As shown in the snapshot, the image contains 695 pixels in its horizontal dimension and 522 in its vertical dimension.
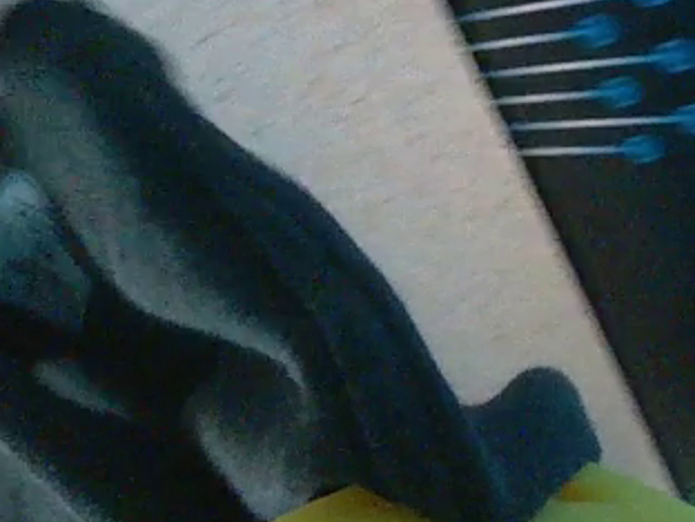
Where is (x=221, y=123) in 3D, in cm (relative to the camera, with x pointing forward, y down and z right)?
(38.9, -6.0, -5.4)

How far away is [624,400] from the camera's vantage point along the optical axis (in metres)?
0.609

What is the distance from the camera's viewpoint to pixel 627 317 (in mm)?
559

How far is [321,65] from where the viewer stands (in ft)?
1.375

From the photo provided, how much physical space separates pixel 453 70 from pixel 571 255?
6.15 inches

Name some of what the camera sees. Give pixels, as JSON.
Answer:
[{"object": "black t-shirt", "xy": [179, 333]}]

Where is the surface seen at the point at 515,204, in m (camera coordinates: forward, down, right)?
(0.516, -0.034, 0.102)

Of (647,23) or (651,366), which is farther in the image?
(651,366)

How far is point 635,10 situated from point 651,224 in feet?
0.464

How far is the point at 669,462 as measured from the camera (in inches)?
25.44

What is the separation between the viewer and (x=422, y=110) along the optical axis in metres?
0.462

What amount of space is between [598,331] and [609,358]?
26 mm

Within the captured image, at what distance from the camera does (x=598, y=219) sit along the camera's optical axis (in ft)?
1.684

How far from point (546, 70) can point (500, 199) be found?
3.38 inches

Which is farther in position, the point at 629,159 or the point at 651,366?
the point at 651,366

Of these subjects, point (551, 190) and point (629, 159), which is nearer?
point (629, 159)

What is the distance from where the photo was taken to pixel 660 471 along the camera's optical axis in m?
0.649

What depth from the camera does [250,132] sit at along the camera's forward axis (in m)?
0.397
